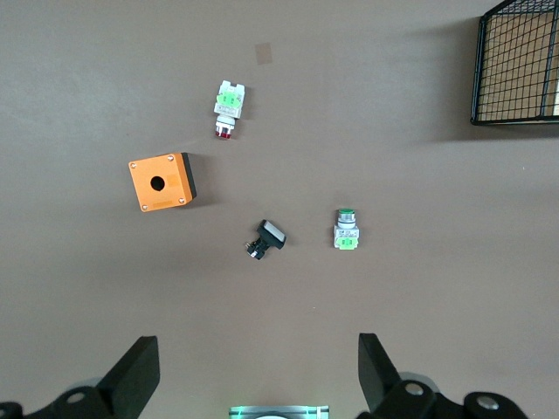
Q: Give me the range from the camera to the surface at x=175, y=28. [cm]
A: Approx. 51.3cm
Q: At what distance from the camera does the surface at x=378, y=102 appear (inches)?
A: Approx. 21.0in
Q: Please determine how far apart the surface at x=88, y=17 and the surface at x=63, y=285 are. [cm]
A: Approx. 45.5cm
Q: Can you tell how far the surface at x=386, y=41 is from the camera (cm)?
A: Approx. 51.4cm
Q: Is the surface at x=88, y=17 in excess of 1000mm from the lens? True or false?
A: False
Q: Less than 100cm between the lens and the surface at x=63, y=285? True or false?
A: True
